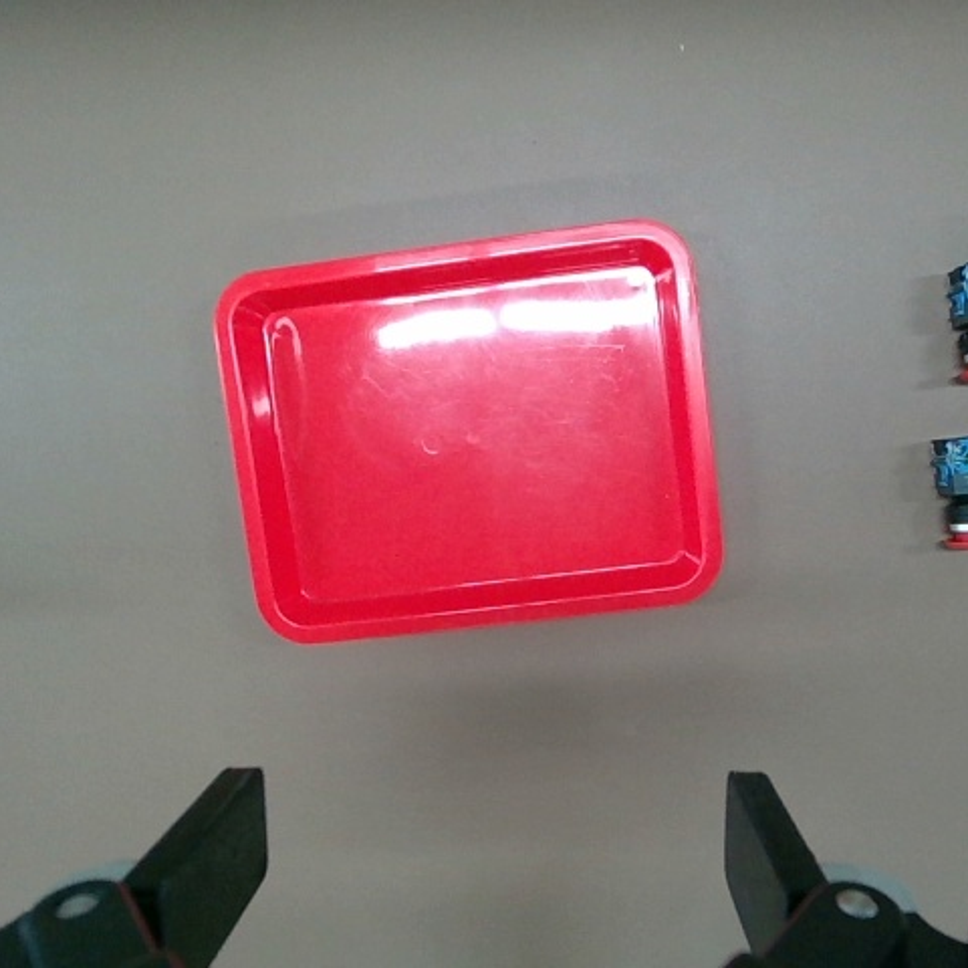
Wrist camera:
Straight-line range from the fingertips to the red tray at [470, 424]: 0.421 m.
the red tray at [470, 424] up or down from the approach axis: Up.
